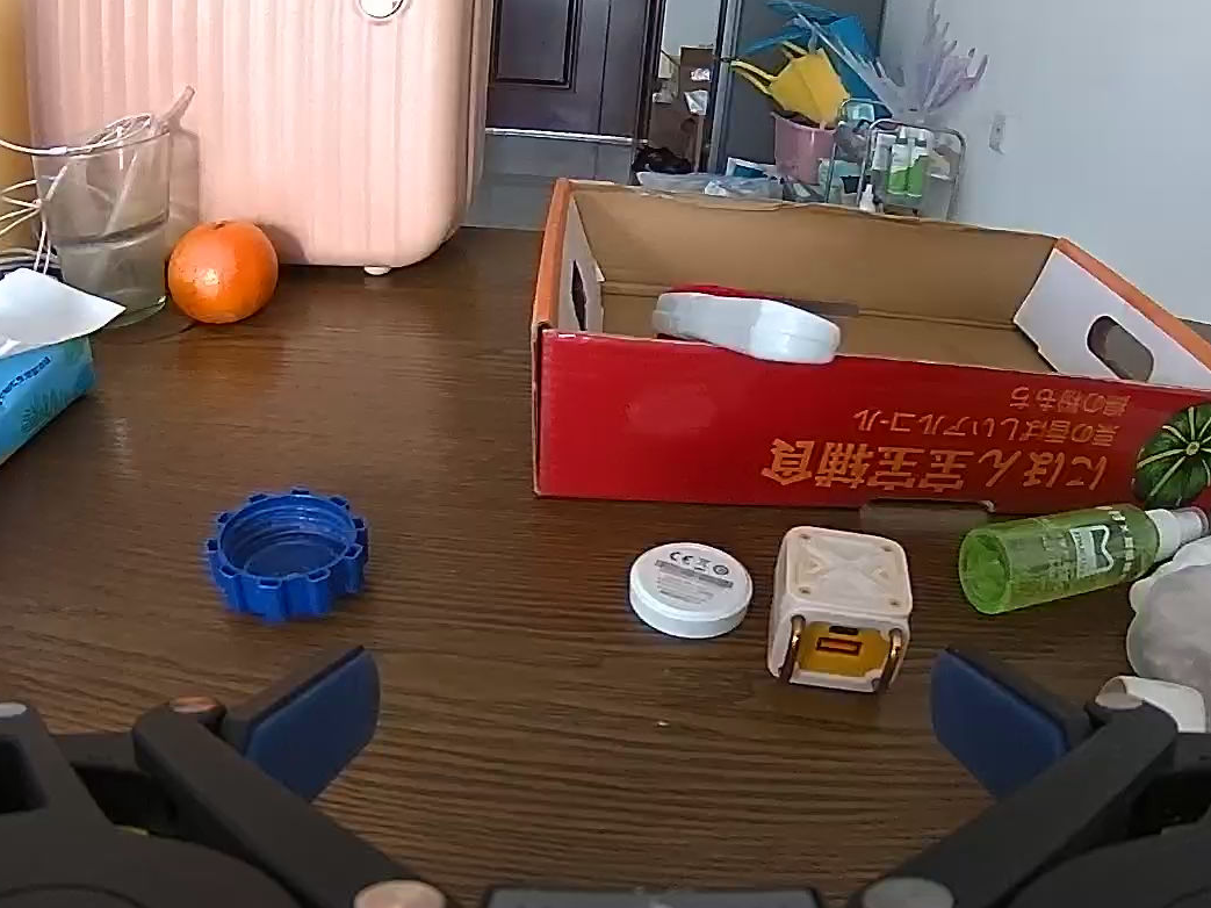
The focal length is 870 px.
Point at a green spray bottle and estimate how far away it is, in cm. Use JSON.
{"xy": [1081, 554], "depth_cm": 29.0}
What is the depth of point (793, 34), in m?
2.607
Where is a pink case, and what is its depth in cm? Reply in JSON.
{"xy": [257, 72], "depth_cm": 43.4}
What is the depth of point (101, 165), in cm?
40.5
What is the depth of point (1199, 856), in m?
0.058
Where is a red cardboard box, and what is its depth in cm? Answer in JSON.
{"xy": [884, 444], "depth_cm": 32.8}
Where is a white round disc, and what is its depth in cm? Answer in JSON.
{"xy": [692, 589], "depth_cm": 28.3}
